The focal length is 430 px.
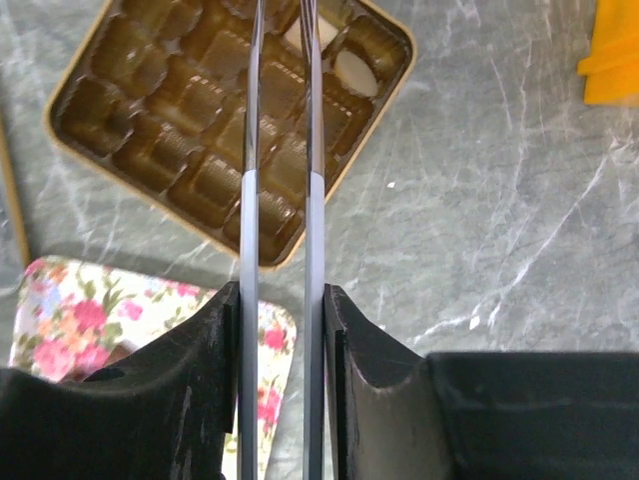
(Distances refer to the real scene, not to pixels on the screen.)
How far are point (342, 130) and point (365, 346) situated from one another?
0.251m

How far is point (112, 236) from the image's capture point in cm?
33.3

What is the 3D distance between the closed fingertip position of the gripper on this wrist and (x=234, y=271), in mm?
202

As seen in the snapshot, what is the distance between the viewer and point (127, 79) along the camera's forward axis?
0.295 m

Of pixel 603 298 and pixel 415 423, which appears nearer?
pixel 415 423

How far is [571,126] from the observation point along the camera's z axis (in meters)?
0.345

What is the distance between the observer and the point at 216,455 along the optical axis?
0.108m

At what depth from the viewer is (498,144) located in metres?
0.343

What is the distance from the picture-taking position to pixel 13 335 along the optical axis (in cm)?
33.9

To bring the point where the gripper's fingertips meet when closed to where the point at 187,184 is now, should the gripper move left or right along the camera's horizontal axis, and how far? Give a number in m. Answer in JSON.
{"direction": "left", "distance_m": 0.084}

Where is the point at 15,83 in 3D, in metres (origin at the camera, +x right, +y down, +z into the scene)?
(-0.227, -0.117, 0.311)

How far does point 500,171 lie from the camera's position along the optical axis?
34.7 cm

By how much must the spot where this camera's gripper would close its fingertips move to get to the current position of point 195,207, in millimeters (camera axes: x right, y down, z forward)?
(-76, -41, 152)

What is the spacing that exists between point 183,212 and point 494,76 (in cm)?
25.4

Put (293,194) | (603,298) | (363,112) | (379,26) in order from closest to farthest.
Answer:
(379,26)
(363,112)
(293,194)
(603,298)

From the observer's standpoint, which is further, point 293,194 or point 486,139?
point 486,139

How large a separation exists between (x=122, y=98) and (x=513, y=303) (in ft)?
1.111

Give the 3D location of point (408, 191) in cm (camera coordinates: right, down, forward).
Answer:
(7.0, -3.8, 34.4)

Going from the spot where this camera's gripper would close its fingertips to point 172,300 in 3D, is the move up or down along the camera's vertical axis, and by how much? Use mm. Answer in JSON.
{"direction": "down", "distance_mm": 30}

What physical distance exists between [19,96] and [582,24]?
0.430m

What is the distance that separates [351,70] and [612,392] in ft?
0.943

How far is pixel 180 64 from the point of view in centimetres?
29.1

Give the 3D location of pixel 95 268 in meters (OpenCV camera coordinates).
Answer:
(-0.174, 0.022, 0.329)

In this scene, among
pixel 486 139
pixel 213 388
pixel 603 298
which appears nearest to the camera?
pixel 213 388

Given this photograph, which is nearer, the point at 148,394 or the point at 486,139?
the point at 148,394

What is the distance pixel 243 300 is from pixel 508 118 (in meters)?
0.292

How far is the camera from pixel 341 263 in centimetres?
34.8
